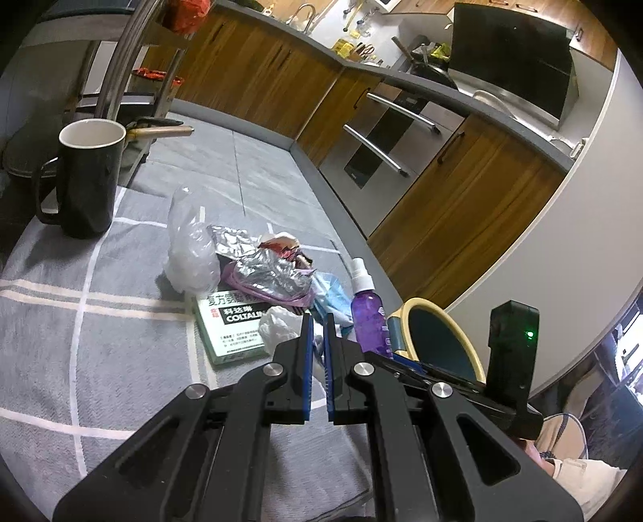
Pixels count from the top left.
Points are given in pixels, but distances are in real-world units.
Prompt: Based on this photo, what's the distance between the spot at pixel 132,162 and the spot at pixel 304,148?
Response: Roughly 1.165 metres

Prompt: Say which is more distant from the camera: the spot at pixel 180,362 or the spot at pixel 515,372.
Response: The spot at pixel 180,362

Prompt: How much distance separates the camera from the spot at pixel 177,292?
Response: Roughly 0.225 metres

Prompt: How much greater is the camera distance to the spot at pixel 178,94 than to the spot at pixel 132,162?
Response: Roughly 0.566 metres

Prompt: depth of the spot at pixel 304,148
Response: Roughly 1.465 metres

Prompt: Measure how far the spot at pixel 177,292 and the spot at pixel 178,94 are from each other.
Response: Roughly 1.498 metres

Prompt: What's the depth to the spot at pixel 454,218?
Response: Roughly 0.654 metres

